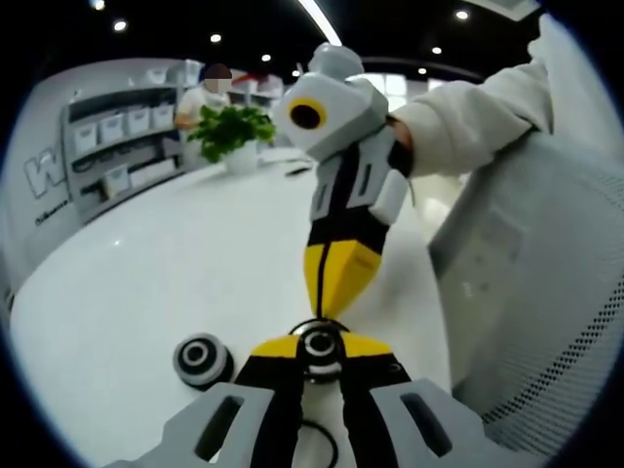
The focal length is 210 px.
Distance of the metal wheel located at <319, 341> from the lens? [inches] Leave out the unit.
4.8
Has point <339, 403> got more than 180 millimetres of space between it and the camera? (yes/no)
no
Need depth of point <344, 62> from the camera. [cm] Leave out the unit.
11.0
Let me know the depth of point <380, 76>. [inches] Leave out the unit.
148.4
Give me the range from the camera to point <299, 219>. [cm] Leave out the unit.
32.7
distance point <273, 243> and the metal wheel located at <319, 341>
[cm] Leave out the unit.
17.0
